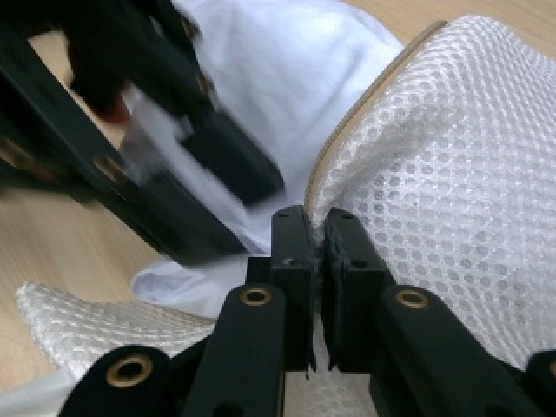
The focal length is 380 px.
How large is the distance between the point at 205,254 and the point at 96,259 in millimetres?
89

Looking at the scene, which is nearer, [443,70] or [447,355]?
[447,355]

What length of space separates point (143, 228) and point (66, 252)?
0.305ft

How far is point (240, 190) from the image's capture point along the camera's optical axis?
150 mm

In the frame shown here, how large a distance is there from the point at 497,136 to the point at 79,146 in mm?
116

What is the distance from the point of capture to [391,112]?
0.090 metres

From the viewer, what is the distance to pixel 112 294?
7.13 inches

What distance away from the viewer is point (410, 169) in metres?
0.095

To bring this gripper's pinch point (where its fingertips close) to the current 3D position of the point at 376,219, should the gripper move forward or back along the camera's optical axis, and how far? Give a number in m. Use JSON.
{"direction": "back", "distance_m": 0.019}

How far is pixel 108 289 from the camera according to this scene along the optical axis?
183mm

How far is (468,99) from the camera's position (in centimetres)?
10.1

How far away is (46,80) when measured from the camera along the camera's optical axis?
0.338ft

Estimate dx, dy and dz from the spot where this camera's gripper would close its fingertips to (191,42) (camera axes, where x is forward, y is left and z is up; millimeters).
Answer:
(26, 39, 68)

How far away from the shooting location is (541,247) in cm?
9.8

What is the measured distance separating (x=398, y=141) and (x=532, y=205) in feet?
0.136

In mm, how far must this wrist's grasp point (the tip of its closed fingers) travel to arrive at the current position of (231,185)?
48

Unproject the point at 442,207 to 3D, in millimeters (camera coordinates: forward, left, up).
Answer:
(94, -41, 0)

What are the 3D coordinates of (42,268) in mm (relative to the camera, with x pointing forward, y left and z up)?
(189, 119, -30)

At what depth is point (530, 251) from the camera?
0.097 metres

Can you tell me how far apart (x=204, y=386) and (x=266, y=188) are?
10.4cm

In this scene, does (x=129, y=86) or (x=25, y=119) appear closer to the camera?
(x=25, y=119)

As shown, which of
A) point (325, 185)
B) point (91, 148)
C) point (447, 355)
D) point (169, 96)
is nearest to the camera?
point (447, 355)

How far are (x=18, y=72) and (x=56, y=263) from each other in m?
0.121

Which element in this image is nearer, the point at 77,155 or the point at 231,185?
the point at 77,155

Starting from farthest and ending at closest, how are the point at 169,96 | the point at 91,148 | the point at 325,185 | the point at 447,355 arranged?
the point at 169,96 → the point at 91,148 → the point at 325,185 → the point at 447,355

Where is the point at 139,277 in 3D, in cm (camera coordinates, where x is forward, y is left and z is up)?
(18.5, 6.8, -3.4)

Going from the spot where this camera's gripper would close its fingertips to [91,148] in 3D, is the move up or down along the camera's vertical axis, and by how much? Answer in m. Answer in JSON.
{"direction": "up", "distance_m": 0.024}
